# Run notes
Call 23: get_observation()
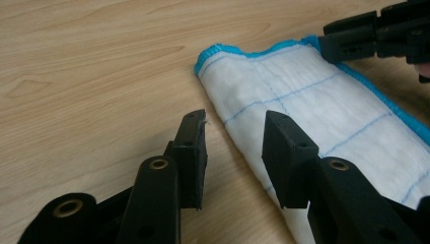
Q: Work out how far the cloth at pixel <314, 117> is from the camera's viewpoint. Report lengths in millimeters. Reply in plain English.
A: It's about 152 mm away.
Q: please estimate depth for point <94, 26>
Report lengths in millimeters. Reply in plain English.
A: 163 mm, roughly.
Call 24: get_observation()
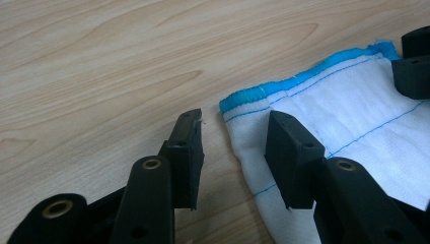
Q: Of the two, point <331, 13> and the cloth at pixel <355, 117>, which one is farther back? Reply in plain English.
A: That's point <331, 13>.
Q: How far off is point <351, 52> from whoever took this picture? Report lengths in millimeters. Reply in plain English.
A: Looks like 132 mm.
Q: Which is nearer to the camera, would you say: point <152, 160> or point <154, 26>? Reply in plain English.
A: Point <152, 160> is nearer the lens.
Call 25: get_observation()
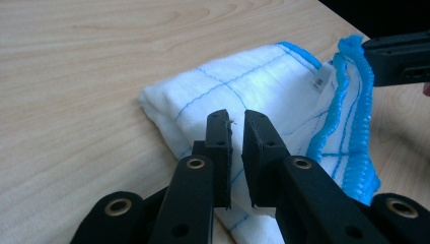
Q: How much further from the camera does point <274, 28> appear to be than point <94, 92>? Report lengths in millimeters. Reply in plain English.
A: By about 138 mm.
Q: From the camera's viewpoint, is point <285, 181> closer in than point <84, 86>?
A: Yes.
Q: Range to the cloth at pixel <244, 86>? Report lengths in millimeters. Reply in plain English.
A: Depth: 144 mm.
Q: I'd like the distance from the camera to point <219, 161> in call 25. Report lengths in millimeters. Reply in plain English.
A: It's 76 mm away.
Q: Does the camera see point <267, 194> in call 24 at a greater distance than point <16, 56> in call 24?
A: No.
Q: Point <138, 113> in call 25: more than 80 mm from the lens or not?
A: Yes.
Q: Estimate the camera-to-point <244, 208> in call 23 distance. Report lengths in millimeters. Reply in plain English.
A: I'd say 115 mm.
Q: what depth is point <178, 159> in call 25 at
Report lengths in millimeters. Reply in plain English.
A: The camera is 128 mm from point <178, 159> in call 25.
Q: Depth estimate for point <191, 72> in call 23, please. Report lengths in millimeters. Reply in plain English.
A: The depth is 159 mm.
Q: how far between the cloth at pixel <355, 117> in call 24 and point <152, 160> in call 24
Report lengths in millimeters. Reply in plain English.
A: About 95 mm.
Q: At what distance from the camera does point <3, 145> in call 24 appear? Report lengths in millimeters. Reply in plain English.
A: It's roughly 102 mm from the lens.
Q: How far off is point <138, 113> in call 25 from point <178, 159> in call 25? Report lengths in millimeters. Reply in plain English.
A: Looks like 40 mm.
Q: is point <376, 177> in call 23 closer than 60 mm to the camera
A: No.
